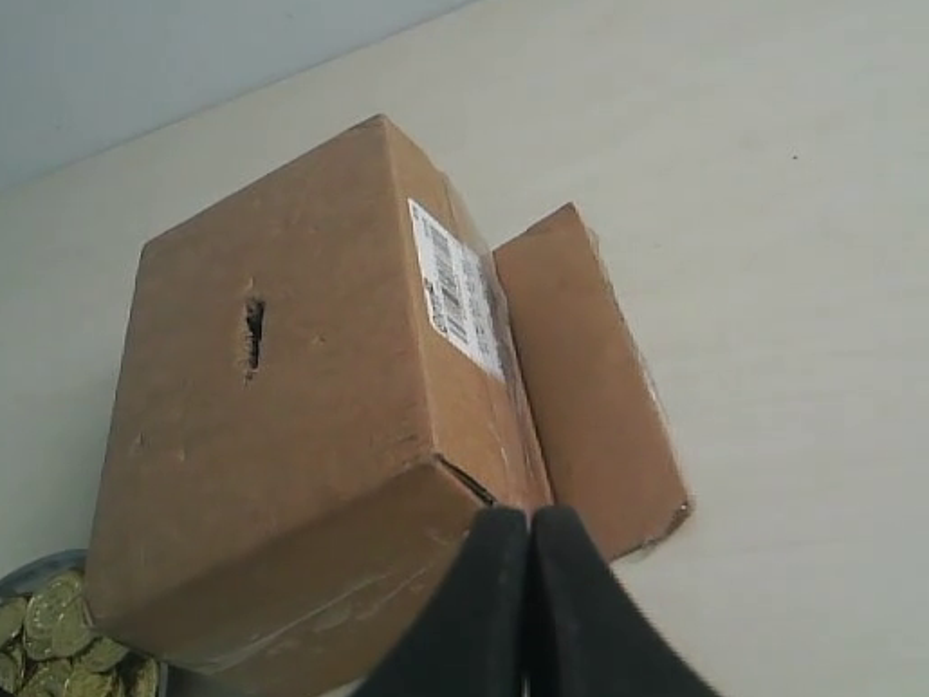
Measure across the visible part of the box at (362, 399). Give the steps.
Physical span ≈ 22.6 cm
Endpoints: (94, 525), (609, 283)
Apparent span = √((609 - 94)² + (525 - 283)²) = 569 px
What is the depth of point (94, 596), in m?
0.29
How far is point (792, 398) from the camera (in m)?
0.34
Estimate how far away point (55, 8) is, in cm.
66.3
